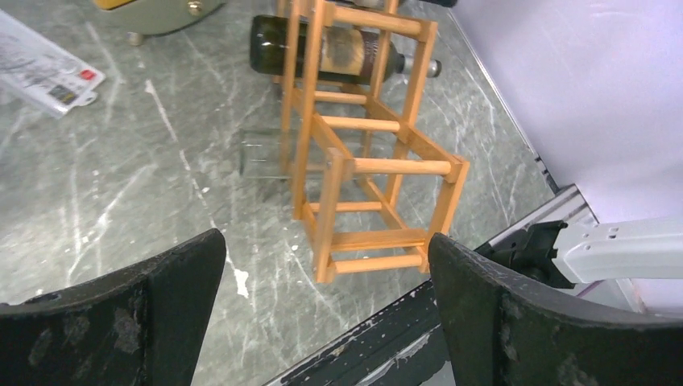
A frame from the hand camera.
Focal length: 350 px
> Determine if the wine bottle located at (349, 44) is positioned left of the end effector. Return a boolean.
false
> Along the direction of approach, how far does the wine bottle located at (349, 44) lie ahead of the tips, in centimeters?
36.8 cm
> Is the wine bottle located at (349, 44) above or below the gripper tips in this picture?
above
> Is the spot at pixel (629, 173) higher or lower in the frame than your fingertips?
higher
